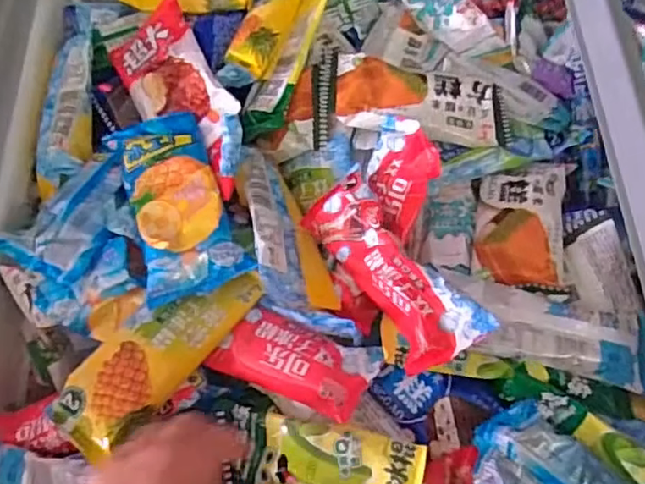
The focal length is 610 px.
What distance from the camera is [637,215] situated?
48.3 centimetres

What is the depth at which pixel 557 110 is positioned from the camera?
59.3cm

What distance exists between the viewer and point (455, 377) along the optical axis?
484 mm

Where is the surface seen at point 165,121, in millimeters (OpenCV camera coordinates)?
(-149, -114, 578)

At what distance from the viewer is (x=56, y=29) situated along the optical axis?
69.9cm

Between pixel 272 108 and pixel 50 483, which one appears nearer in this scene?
pixel 50 483

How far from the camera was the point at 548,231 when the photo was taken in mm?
522

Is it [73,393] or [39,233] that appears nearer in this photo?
[73,393]

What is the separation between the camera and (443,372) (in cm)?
48.3

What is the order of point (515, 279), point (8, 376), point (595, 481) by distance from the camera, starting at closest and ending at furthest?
1. point (595, 481)
2. point (515, 279)
3. point (8, 376)

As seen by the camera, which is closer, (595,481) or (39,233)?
(595,481)

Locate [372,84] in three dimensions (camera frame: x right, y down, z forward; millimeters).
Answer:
(46, -147, 566)

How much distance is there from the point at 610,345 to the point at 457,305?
4.95 inches

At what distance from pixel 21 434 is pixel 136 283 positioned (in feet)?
0.51

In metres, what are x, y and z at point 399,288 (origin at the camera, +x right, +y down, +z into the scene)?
(0.059, 0.036, 0.473)

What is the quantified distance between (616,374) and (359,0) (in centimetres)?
48.9

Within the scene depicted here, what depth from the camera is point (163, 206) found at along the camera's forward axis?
21.08 inches

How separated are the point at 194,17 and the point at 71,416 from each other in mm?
433

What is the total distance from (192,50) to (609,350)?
46.7cm

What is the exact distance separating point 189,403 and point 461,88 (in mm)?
370

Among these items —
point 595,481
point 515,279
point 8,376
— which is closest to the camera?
point 595,481

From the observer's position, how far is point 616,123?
515 mm

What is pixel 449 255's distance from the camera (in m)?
0.53
